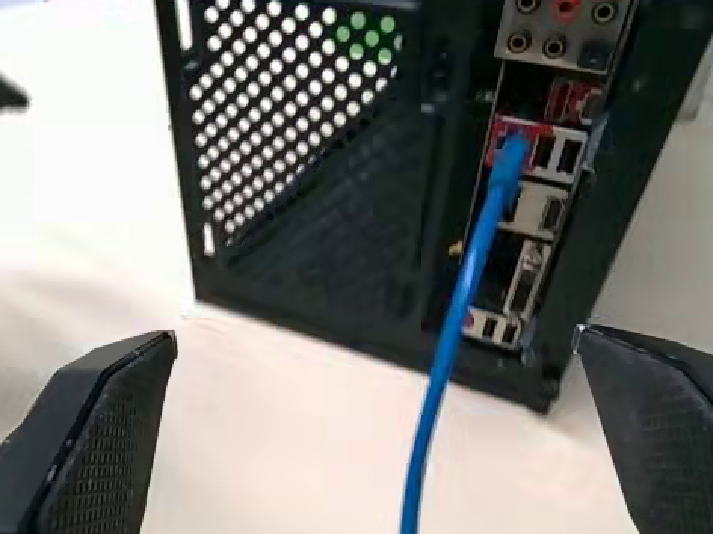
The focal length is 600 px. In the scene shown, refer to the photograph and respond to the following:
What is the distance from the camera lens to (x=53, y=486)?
5.8 cm

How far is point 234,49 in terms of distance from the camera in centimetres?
22.3

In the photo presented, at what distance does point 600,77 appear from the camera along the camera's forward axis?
0.624ft

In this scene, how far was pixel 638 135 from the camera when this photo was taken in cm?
19.5

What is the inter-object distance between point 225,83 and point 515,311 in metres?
0.149

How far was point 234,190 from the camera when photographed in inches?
10.38

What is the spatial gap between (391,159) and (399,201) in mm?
18

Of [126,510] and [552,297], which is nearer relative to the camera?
[126,510]

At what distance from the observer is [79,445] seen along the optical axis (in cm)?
6.3

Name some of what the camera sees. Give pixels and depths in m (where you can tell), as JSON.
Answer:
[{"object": "blue ethernet cable", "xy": [438, 374]}, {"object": "port", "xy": [506, 148], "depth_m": 0.213}]

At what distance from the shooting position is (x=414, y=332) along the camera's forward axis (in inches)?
10.90

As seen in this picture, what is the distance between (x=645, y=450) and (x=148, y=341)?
0.075 m

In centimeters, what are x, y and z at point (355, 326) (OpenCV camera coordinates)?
(-0.1, 2.9, 28.7)

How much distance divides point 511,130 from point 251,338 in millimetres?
164

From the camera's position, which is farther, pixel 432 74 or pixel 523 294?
pixel 523 294

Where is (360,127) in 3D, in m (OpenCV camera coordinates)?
(0.001, -0.052, 0.225)

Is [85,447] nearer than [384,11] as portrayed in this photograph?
Yes

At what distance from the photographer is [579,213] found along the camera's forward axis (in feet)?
0.713
